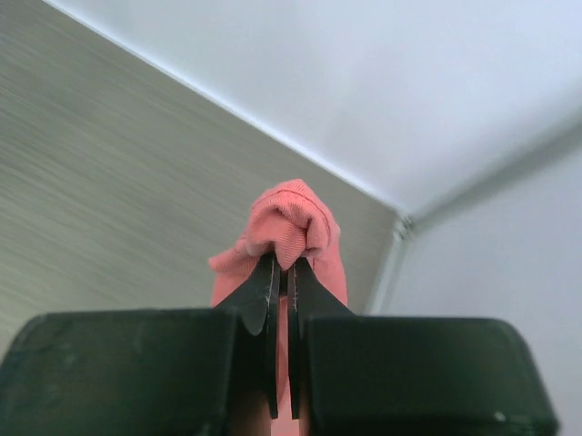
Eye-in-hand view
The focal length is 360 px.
foreground pick, the point at <164, 197> vs the point at <281, 197> ... point at <281, 197>
the point at <1, 318> → the point at <157, 202> length (centimeters) ... 27.1
lens-to-point at <166, 150> distance (centimeters) ... 66.7
closer to camera (the point at <386, 245> vs the point at <157, 202>) ... point at <157, 202>
real distance the point at <122, 213> to the point at <166, 150> (centimeters) ... 14.9
